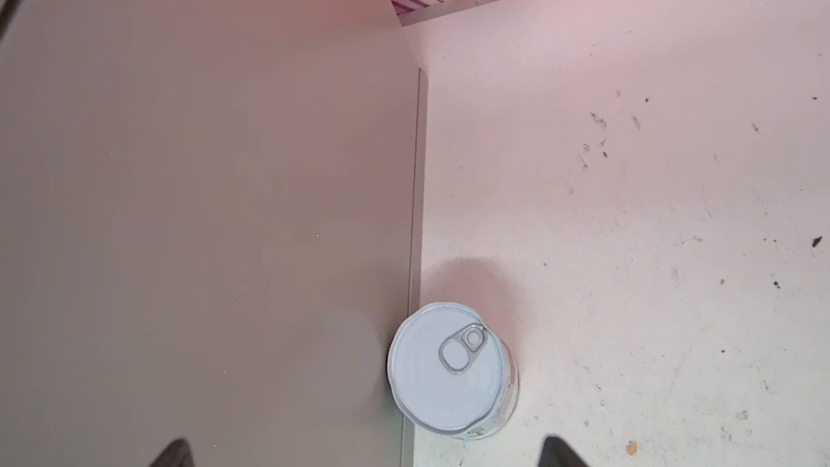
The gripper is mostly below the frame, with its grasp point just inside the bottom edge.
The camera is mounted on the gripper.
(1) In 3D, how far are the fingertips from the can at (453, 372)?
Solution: That's about 8.7 inches.
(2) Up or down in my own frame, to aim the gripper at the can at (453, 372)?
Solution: The gripper should go down.
